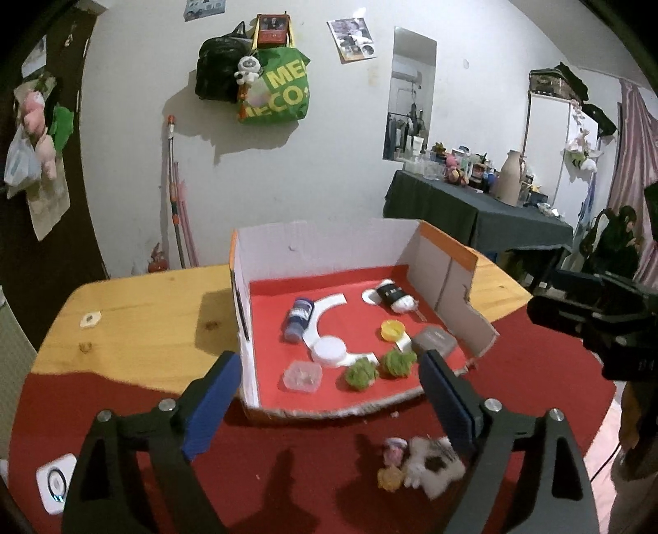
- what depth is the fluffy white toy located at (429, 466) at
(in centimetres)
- about 17.1cm
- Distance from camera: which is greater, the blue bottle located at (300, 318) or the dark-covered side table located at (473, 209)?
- the dark-covered side table
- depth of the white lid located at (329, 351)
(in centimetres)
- about 28.3cm
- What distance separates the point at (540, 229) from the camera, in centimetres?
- about 102.3cm
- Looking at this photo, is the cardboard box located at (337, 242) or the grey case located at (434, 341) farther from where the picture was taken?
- the cardboard box
